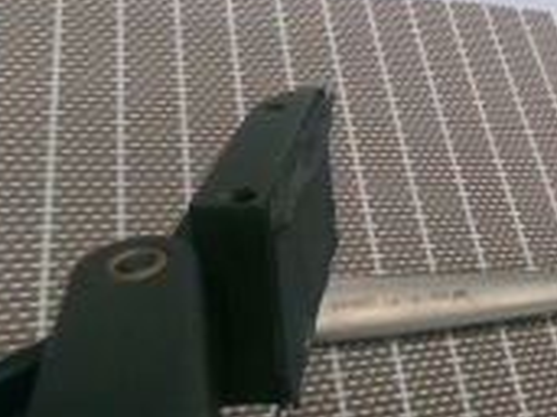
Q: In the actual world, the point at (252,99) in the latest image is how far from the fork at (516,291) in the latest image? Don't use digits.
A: Eight centimetres
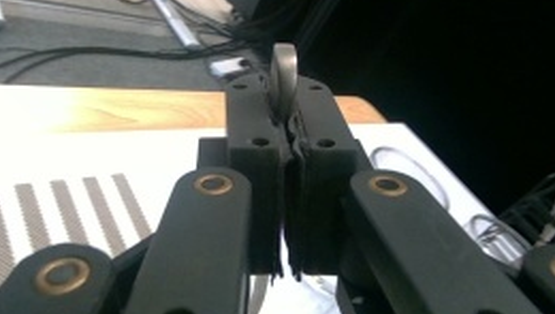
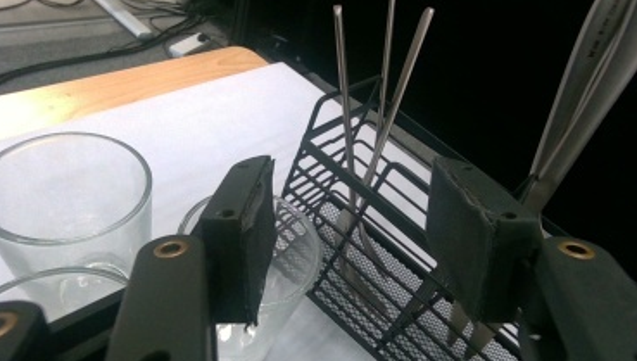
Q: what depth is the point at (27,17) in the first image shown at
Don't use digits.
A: Seventeen centimetres
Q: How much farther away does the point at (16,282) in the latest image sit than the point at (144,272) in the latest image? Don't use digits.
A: Six centimetres
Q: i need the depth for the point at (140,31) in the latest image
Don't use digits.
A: One hundred sixty-three centimetres
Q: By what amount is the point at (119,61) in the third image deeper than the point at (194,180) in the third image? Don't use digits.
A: One hundred fifteen centimetres
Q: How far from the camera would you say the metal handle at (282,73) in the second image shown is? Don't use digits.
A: Ten centimetres
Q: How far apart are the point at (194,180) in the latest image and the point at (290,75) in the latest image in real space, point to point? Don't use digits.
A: Twenty-three centimetres
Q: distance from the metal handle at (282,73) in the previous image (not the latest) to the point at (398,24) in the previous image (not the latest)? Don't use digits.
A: One hundred sixty-one centimetres
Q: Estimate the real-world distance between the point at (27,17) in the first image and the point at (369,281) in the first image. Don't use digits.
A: Ten centimetres
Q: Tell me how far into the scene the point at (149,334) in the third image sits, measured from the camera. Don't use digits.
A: Five centimetres
